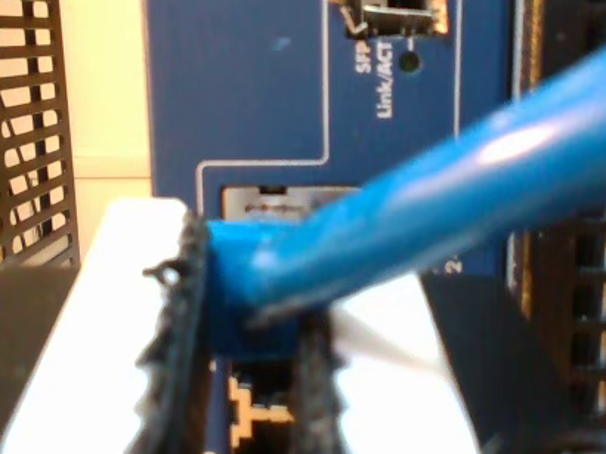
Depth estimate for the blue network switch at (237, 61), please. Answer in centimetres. The blue network switch at (237, 61) sits about 10.6 centimetres away.
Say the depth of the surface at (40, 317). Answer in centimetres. About 8.2 centimetres.
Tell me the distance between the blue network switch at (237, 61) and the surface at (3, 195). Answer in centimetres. 34.1 centimetres or so.
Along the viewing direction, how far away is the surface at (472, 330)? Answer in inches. Roughly 3.3 inches from the viewpoint.
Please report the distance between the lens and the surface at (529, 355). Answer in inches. I'd say 3.2 inches.
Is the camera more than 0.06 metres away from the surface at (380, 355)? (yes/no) yes
